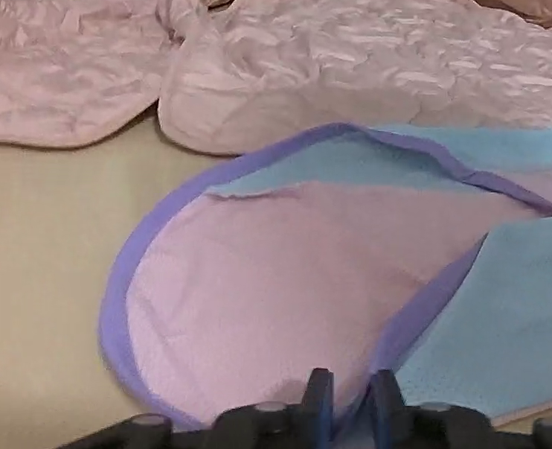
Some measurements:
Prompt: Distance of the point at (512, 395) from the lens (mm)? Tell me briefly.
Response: The z-distance from the camera to the point at (512, 395) is 174 mm.

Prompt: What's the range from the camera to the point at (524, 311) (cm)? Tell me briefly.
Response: The range from the camera to the point at (524, 311) is 20.7 cm.

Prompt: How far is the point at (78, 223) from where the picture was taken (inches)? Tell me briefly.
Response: The point at (78, 223) sits 10.5 in from the camera.

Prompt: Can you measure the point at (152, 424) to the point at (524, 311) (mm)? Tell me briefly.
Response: The distance of the point at (152, 424) from the point at (524, 311) is about 166 mm.

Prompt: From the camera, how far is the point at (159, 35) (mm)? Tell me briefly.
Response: Measured from the camera, the point at (159, 35) is 490 mm away.

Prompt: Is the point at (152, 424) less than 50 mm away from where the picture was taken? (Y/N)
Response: N

